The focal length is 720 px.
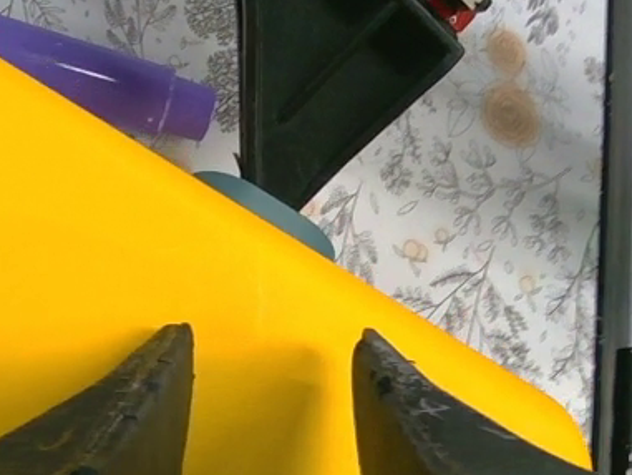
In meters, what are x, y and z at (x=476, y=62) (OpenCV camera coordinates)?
(0.091, -0.099, 0.412)

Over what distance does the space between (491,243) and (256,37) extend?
0.219m

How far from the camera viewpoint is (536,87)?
42.4 centimetres

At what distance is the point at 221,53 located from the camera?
35.1 cm

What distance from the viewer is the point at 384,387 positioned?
11.0 cm

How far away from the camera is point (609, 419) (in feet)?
1.256

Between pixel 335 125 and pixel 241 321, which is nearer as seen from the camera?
pixel 241 321

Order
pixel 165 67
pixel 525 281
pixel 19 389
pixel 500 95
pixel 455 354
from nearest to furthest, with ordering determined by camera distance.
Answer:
pixel 19 389, pixel 455 354, pixel 165 67, pixel 525 281, pixel 500 95

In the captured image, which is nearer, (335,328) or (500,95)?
(335,328)

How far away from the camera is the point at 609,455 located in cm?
37.9

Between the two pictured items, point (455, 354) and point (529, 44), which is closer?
point (455, 354)

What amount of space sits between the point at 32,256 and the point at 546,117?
0.346m

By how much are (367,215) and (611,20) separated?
0.236 meters

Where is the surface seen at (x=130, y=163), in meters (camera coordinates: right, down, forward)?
(-0.041, -0.016, 0.155)

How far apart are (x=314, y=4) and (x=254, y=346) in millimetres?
102

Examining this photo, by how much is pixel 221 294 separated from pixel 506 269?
0.844ft

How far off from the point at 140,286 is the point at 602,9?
0.413 metres

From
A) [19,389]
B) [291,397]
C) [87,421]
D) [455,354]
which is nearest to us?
[87,421]

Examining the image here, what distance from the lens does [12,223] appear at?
0.142m

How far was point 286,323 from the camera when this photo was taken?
159 mm

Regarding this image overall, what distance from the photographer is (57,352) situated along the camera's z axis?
0.138m

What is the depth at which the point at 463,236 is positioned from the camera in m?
0.377

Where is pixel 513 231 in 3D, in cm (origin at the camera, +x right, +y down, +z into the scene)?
(10.5, -0.3, 39.0)
